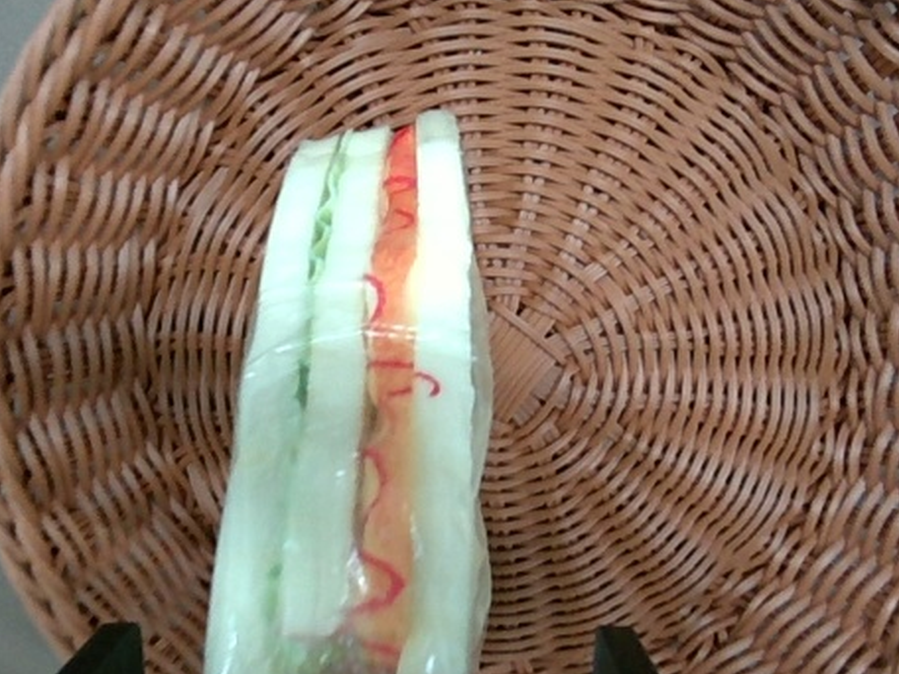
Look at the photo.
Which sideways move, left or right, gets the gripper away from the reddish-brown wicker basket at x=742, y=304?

left

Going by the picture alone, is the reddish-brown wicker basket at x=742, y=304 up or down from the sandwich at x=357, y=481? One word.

up

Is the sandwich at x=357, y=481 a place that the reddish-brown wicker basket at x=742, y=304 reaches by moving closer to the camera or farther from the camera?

closer

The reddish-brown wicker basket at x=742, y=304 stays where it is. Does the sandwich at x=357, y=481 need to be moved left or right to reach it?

right

